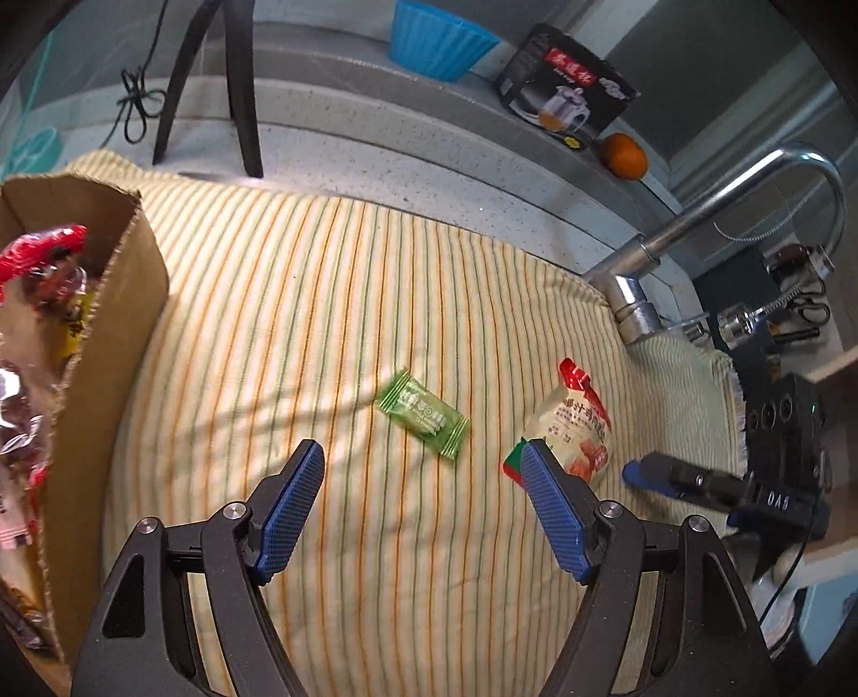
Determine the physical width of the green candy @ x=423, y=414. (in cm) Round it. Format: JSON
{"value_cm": 2}
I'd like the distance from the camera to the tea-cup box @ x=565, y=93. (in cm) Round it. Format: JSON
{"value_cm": 23}
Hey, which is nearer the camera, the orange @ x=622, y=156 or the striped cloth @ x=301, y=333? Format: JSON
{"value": "striped cloth"}
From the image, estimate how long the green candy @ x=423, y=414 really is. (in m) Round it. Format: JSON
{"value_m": 0.05}
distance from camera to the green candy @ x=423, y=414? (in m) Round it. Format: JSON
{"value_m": 0.16}
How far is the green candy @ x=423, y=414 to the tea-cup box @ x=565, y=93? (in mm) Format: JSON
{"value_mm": 338}
